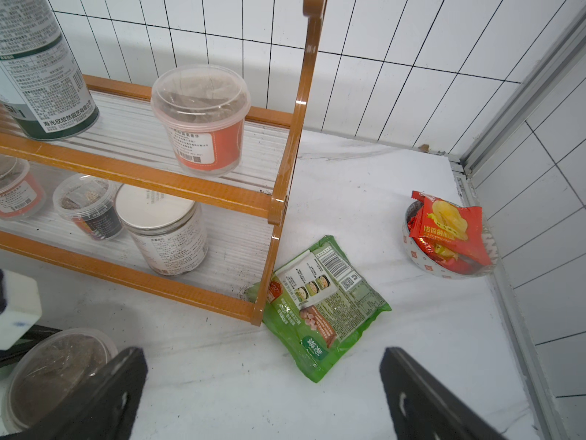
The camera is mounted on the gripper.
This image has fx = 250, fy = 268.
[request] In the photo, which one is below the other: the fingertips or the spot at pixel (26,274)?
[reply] The fingertips appear below the spot at pixel (26,274) in the photo.
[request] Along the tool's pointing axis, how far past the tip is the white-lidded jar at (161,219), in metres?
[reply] Something like 0.16 metres.
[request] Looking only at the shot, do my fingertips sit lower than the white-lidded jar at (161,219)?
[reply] Yes.
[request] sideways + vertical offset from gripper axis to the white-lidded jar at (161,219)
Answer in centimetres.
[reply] You'd move 10 centimetres left and 2 centimetres down.
